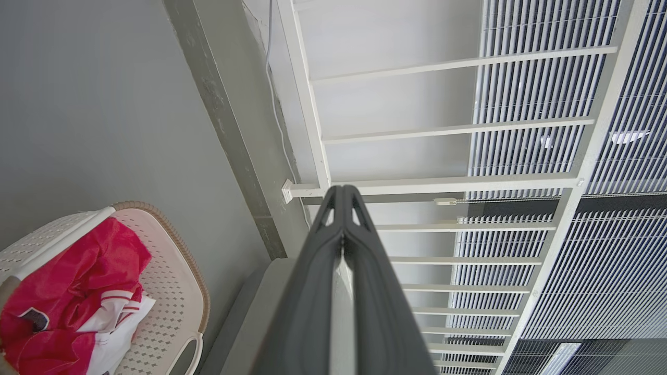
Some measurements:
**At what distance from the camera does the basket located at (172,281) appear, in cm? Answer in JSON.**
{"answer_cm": 44}

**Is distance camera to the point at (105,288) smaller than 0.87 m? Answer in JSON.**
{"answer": true}

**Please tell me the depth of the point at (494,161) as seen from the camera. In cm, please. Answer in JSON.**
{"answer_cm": 83}

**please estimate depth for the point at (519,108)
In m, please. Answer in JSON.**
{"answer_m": 0.71}

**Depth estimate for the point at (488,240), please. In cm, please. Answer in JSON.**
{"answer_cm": 100}

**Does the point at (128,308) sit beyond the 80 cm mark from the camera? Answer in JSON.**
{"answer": false}

